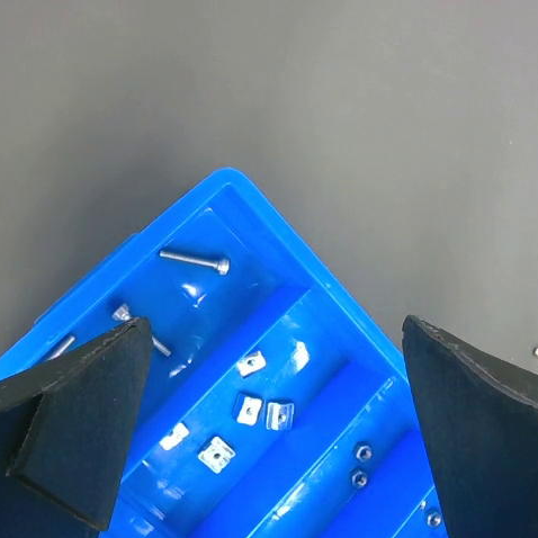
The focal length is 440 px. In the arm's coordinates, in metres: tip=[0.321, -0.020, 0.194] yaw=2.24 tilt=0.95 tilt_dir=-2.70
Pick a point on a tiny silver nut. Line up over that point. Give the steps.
Tiny silver nut: pixel (432, 518)
Going straight down, the gripper lands at: (205, 309)
Error right in the image ≈ 0.194 m
Error up in the image ≈ -0.179 m
Image right, in the arm's axes = (cos(yaw), sin(yaw)) = (cos(2.24), sin(2.24)) = (-0.620, 0.784)
Image up, in the arm's axes = (-sin(yaw), cos(yaw)) = (-0.784, -0.620)
Move = error right × image right + error up × image up = 0.194 × (-0.620, 0.784) + (-0.179) × (-0.784, -0.620) = (0.020, 0.263) m
Goal = tip + move = (0.321, -0.020) + (0.020, 0.263) = (0.341, 0.243) m
Distance to move = √(0.020² + 0.263²) = 0.264 m
Lined up before the move (within 0.02 m)? 0.264 ≥ 0.02, so no
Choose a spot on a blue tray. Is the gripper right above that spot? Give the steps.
Blue tray: pixel (285, 486)
Going straight down, the gripper lands at: (205, 309)
Error right in the image ≈ 0.051 m
Error up in the image ≈ -0.118 m
Image right, in the arm's axes = (cos(yaw), sin(yaw)) = (cos(2.24), sin(2.24)) = (-0.620, 0.784)
Image up, in the arm's axes = (-sin(yaw), cos(yaw)) = (-0.784, -0.620)
Move = error right × image right + error up × image up = 0.051 × (-0.620, 0.784) + (-0.118) × (-0.784, -0.620) = (0.061, 0.113) m
Goal = tip + move = (0.321, -0.020) + (0.061, 0.113) = (0.382, 0.093) m
Distance to move = √(0.061² + 0.113²) = 0.128 m
Lined up (within 0.02 m)? 0.128 ≥ 0.02, so no
